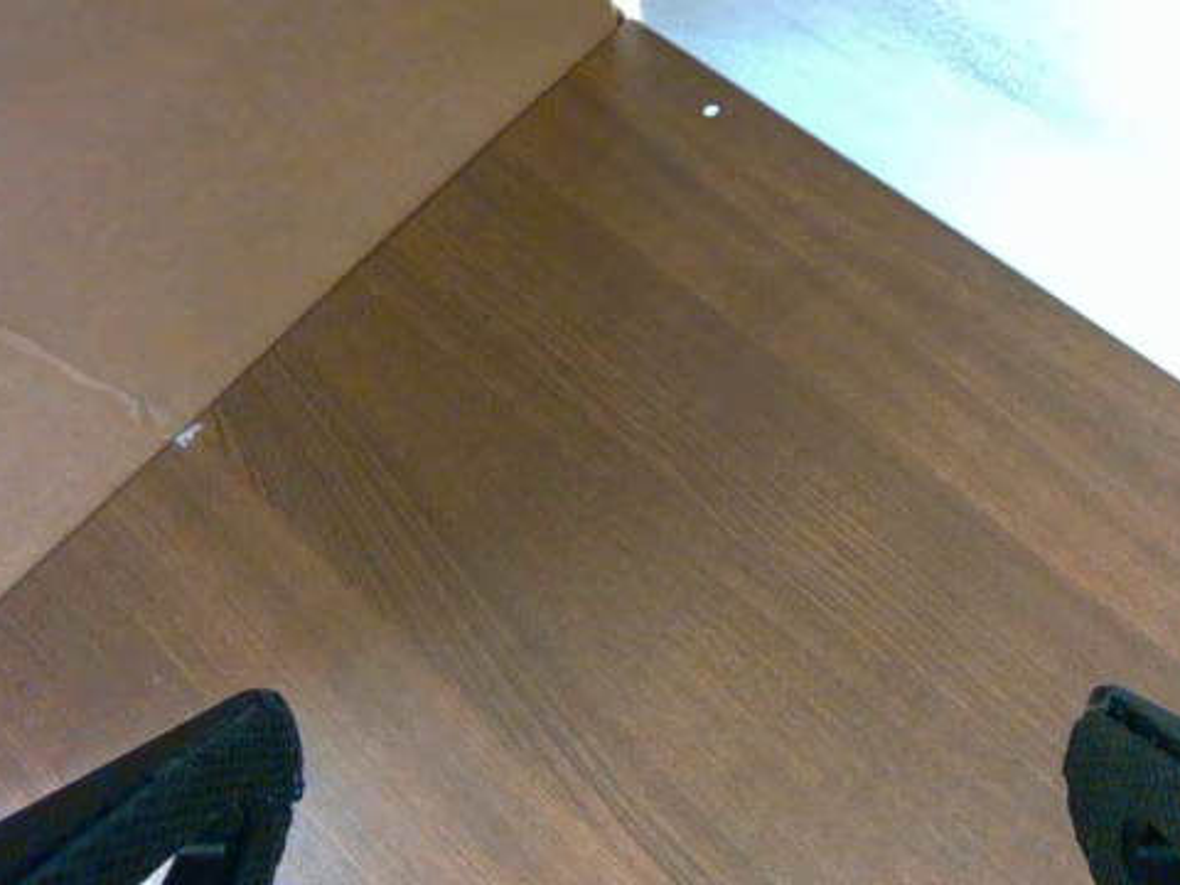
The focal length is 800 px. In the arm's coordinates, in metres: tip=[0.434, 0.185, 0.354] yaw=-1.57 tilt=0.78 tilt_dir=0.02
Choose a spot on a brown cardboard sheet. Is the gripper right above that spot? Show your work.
Brown cardboard sheet: at (173, 151)
Going straight down, the gripper lands at: (711, 718)
Gap right in the picture ≈ -0.266 m
Gap up in the picture ≈ 0.264 m
Picture right, in the arm's axes = (cos(yaw), sin(yaw)) = (cos(-1.57), sin(-1.57)) = (0.001, -1.000)
Picture up, in the arm's axes = (-sin(yaw), cos(yaw)) = (1.000, 0.001)
Move = gap right · picture right + gap up · picture up = -0.266 · (0.001, -1.000) + 0.264 · (1.000, 0.001) = (0.264, 0.266) m
Goal = tip + move = (0.434, 0.185) + (0.264, 0.266) = (0.698, 0.451) m
Length of the move = √(0.264² + 0.266²) = 0.375 m
Lined up (within 0.02 m)? 0.375 ≥ 0.02, so no
